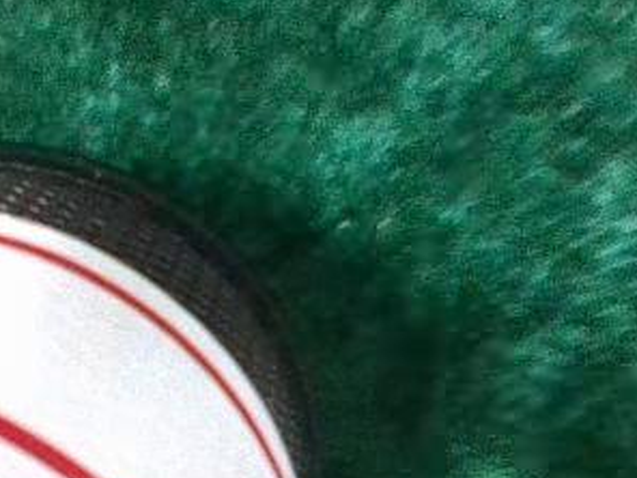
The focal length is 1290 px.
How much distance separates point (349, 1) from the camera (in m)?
0.192

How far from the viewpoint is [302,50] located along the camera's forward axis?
0.637 feet

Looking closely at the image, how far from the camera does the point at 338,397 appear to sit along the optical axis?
0.682ft

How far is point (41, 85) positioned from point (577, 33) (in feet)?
0.259

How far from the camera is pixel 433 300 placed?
20.4 cm

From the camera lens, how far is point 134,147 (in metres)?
0.197

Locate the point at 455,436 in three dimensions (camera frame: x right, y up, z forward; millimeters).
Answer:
(22, -32, 210)

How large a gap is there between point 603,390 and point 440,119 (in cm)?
5.1

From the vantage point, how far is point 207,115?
196mm

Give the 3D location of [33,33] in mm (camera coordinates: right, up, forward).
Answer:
(-42, 30, 193)

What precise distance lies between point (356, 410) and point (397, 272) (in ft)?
0.078

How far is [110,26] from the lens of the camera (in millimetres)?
193

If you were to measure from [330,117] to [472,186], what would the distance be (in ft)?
0.079

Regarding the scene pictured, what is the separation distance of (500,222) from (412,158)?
0.017 m

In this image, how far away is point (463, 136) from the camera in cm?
19.7

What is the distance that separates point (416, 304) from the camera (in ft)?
0.669

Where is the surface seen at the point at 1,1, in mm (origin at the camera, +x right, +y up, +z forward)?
(-47, 35, 192)

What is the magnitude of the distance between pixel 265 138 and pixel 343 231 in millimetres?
19
